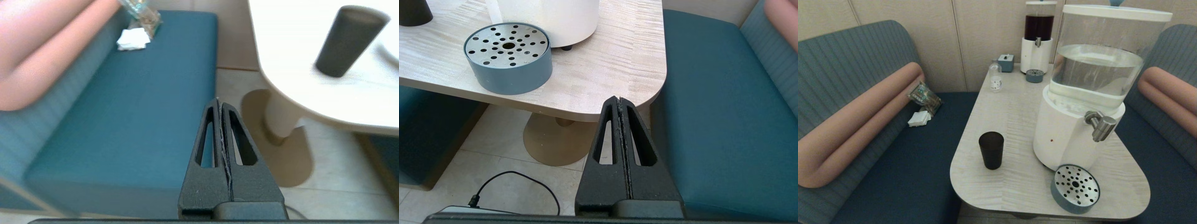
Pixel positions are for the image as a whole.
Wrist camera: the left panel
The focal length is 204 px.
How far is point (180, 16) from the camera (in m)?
1.27
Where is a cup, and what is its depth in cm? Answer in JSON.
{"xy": [349, 41], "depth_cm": 35.9}
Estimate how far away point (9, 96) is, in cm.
49.2
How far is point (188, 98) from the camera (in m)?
0.78
